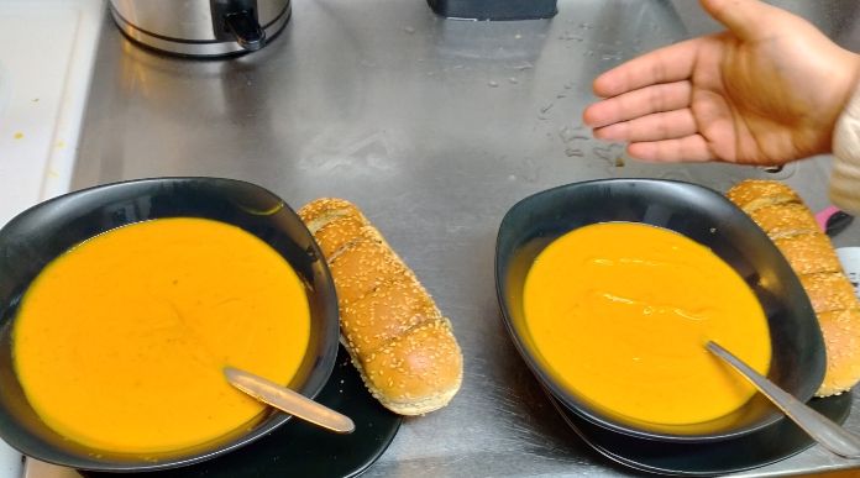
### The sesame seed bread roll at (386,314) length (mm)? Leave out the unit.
152

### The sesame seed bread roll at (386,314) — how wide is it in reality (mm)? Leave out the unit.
62

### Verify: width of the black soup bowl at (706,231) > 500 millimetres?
No.

